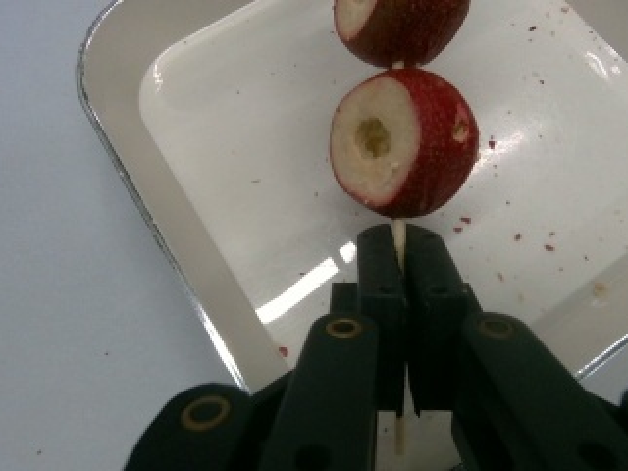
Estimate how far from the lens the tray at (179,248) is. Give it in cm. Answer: 10.7 cm
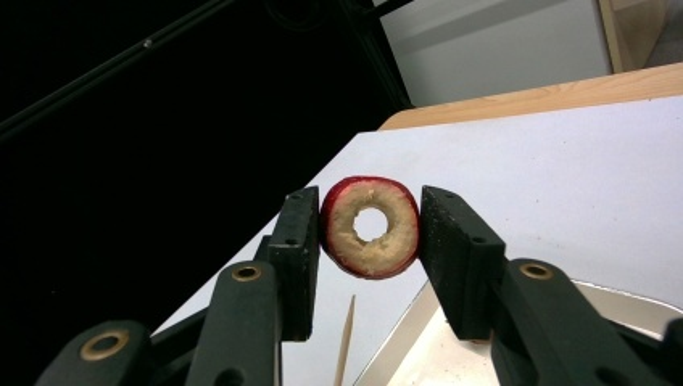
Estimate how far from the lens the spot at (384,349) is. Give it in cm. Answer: 23.2 cm
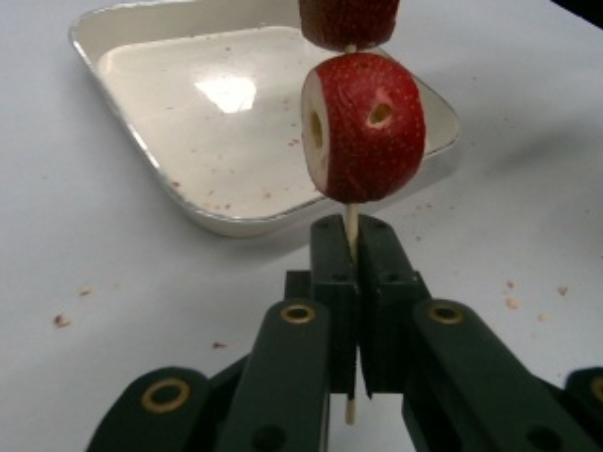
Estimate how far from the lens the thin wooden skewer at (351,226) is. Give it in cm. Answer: 9.2 cm
